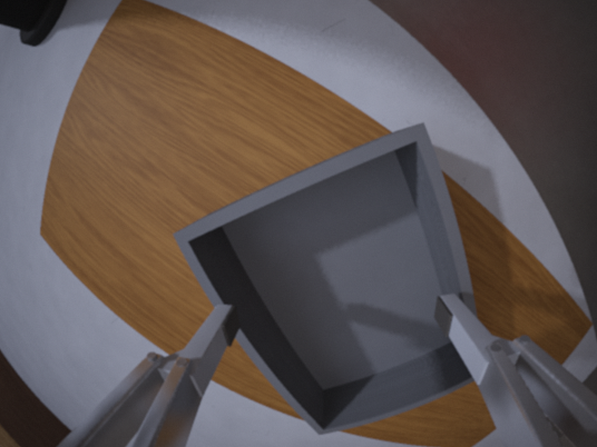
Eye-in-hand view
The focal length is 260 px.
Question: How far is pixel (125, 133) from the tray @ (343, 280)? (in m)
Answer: My estimate is 0.195 meters.

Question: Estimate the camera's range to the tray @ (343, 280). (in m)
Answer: 0.174 meters or so.

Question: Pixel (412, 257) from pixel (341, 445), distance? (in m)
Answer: Roughly 0.257 meters in a straight line.

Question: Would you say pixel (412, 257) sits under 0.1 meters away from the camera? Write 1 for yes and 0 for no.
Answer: 0

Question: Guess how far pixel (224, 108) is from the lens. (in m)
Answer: Somewhere near 0.155 meters.

